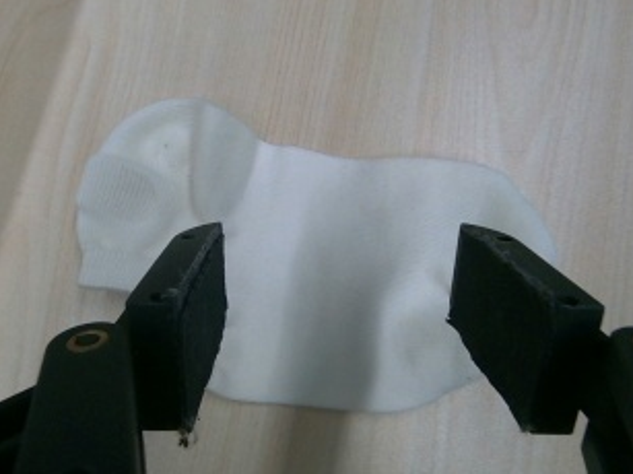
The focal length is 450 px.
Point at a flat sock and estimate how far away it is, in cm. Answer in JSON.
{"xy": [318, 289], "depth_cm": 15.2}
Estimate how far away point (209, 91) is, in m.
0.16
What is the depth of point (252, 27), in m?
0.17
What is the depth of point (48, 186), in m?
0.16
